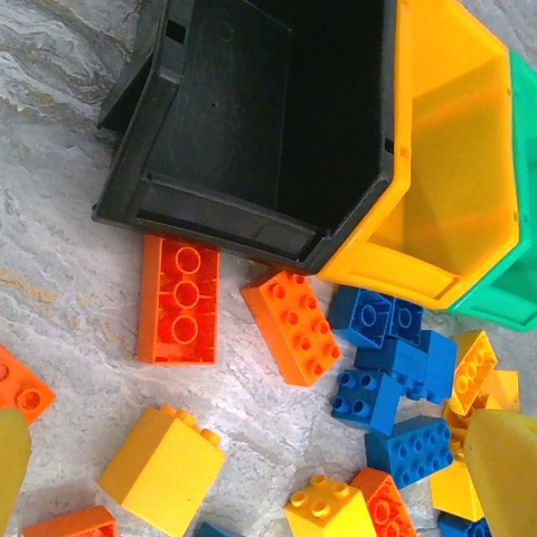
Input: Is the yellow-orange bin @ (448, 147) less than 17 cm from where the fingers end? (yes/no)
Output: no
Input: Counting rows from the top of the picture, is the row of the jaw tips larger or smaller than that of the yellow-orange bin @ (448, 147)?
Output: larger
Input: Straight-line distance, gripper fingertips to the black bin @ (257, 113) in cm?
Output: 21.6 cm
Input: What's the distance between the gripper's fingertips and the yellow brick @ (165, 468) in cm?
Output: 10.0 cm
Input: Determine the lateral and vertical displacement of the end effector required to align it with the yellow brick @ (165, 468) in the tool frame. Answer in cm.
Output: left 3.2 cm / down 7.7 cm
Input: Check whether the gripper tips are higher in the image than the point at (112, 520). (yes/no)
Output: yes
